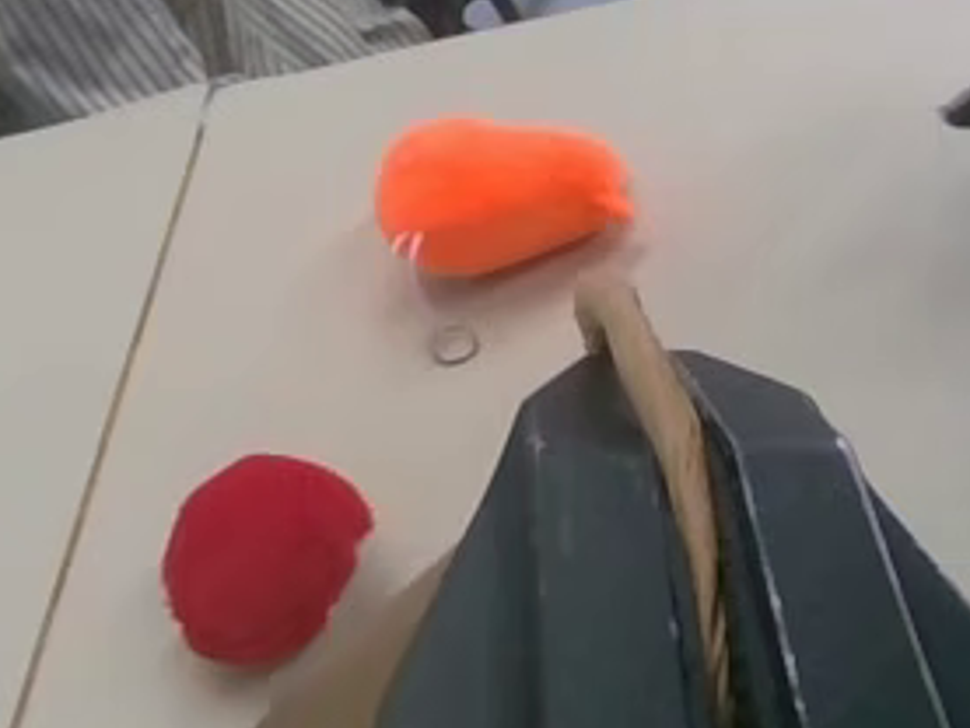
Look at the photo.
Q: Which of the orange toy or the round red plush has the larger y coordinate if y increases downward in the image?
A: the round red plush
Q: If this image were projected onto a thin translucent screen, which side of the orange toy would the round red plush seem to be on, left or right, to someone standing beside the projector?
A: left
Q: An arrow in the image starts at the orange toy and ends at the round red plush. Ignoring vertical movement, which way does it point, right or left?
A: left
